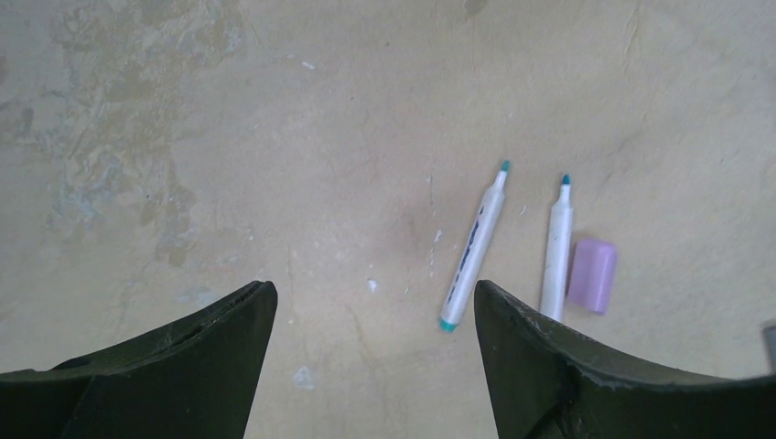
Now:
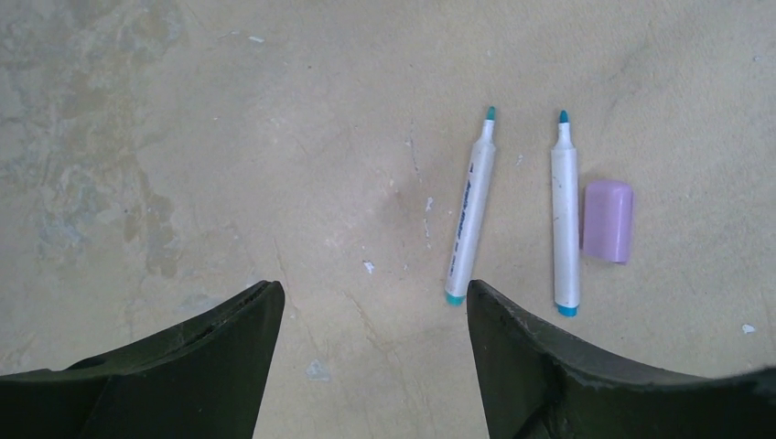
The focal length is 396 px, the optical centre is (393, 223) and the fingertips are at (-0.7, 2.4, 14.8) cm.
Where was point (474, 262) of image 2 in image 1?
[469, 295]
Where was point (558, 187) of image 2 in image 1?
[554, 240]
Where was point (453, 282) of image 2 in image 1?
[449, 309]
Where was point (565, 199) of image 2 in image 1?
[559, 251]
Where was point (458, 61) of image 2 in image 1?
[483, 117]
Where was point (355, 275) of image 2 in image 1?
[358, 291]
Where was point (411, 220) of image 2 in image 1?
[419, 248]
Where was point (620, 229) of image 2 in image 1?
[603, 283]
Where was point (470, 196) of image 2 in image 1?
[477, 234]
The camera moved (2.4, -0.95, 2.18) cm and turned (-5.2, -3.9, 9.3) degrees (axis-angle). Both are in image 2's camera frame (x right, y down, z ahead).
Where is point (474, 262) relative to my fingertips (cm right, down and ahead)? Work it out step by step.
Same point in image 1: (469, 295)
Lens distortion: small
Corrected for the turn = (469, 295) rotated by (5.2, 3.9, -9.3) degrees = (504, 244)
Parallax in x = 504 - 474 = 30 px
Pixels from centre = 504 - 393 = 111 px
Depth = (focal length * move right - pixels from centre * move ahead) / parallax = (396 * 2.4 - 111 * 2.18) / 30 = (950.4 - 241.98) / 30 = 708.42 / 30 = 23.6 cm
Right of the camera = (x - centre x) * depth / focal length = (474 - 393) * 23.6 / 396 = 4.8 cm
Down from the camera = (y - centre y) * depth / focal length = (262 - 223) * 23.6 / 396 = 2.3 cm
Offset = (right, down, depth) - fingertips = (4.8, 2.3, 23.6) - (-0.7, 2.4, 14.8) = (5.5, -0.1, 8.8) cm
Between the fingers? no
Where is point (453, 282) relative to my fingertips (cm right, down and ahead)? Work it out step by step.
Same point in image 1: (449, 309)
Lens distortion: small
Corrected for the turn = (449, 309) rotated by (5.2, 3.9, -9.3) degrees = (486, 261)
Parallax in x = 486 - 453 = 33 px
Pixels from centre = 486 - 393 = 93 px
Depth = (focal length * move right - pixels from centre * move ahead) / parallax = (396 * 2.4 - 93 * 2.18) / 33 = (950.4 - 202.74) / 33 = 747.66 / 33 = 22.7 cm
Right of the camera = (x - centre x) * depth / focal length = (453 - 393) * 22.7 / 396 = 3.4 cm
Down from the camera = (y - centre y) * depth / focal length = (282 - 223) * 22.7 / 396 = 3.4 cm
Offset = (right, down, depth) - fingertips = (3.4, 3.4, 22.7) - (-0.7, 2.4, 14.8) = (4.1, 1.0, 7.9) cm
Between the fingers? no
